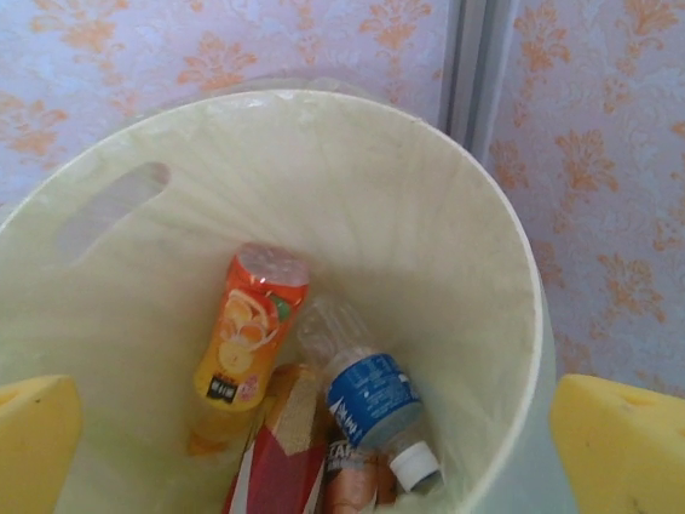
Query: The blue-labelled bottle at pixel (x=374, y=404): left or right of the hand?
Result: The lateral correction needed for the blue-labelled bottle at pixel (x=374, y=404) is to the right.
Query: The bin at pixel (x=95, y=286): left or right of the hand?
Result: The lateral correction needed for the bin at pixel (x=95, y=286) is to the left.
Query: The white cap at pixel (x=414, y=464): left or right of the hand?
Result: The lateral correction needed for the white cap at pixel (x=414, y=464) is to the right.
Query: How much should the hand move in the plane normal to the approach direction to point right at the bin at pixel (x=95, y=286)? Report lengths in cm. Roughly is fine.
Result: The sideways and vertical offset from the gripper's axis to the bin at pixel (x=95, y=286) is 14 cm left and 10 cm down.
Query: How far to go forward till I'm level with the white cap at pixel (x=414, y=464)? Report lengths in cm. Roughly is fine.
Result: For the fingertips to be even with the white cap at pixel (x=414, y=464), the arm must advance 15 cm.
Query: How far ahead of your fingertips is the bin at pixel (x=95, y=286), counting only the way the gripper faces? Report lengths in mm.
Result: The along-axis distance from the fingertips to the bin at pixel (x=95, y=286) works out to 180 mm.
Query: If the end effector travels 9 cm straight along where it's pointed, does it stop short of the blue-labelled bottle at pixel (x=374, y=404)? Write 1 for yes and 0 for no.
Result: 1
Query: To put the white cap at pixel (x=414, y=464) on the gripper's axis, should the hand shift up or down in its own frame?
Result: To aim directly at the white cap at pixel (x=414, y=464), the end effector must shift, in its own frame, down.
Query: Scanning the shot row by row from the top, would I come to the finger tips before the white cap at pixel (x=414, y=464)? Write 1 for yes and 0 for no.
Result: 1.
